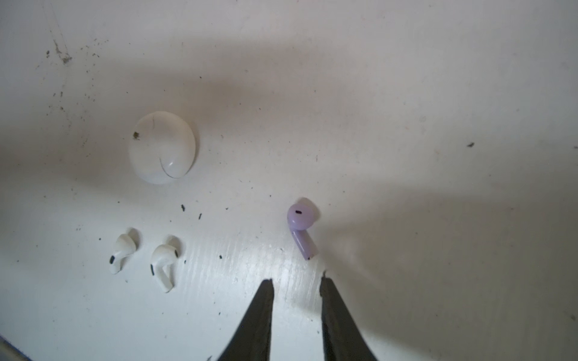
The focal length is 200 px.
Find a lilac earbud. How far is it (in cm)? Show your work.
Location: (299, 214)
Opposite edges: (301, 204), (301, 252)
Size in pixels = 252 - 204 = 48 px
Actual size ≈ 2.9 cm
Distance from the camera = focal length · actual size / size in pixels = 200 · 2.9 / 48 = 12.1 cm
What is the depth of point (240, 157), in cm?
14.3
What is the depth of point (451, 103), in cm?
11.4
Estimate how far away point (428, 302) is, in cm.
11.1
